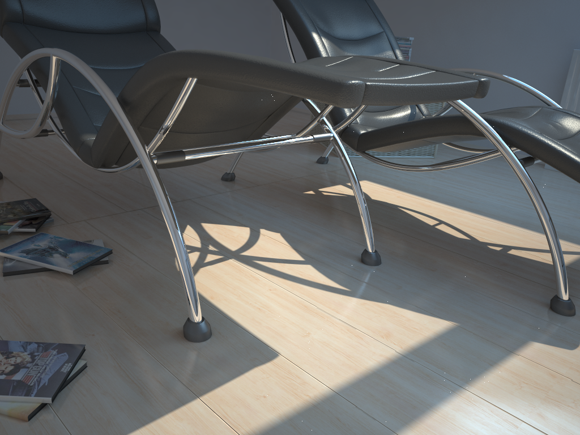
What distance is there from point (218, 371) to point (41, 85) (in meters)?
1.52

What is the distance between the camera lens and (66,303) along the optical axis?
4.69 feet

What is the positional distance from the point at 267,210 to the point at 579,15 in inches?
102

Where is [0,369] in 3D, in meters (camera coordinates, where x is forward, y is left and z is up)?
(1.10, 0.64, -0.33)

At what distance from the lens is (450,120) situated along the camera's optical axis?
1.77 m

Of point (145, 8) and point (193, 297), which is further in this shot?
point (145, 8)

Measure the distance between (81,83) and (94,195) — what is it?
570 millimetres

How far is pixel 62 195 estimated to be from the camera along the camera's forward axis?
2.30 metres

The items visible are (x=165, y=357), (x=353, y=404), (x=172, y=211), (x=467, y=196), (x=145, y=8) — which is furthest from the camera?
(x=467, y=196)

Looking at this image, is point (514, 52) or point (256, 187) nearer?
point (256, 187)

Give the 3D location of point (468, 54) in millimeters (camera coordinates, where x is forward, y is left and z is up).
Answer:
(3883, -1377, 1263)

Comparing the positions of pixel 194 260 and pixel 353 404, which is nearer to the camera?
pixel 353 404

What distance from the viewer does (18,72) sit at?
1.90m

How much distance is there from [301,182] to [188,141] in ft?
3.68

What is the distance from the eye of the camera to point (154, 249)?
71.5 inches

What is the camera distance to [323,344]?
1.33 m

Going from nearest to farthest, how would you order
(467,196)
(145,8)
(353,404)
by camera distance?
1. (353,404)
2. (145,8)
3. (467,196)

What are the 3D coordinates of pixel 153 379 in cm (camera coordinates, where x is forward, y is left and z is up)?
(115, 31, -37)

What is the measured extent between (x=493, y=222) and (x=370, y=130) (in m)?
0.79

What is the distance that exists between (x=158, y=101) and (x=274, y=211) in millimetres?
944

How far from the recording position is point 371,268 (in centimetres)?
179

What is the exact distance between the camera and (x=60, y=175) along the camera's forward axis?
259 cm

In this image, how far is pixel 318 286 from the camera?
5.35 ft
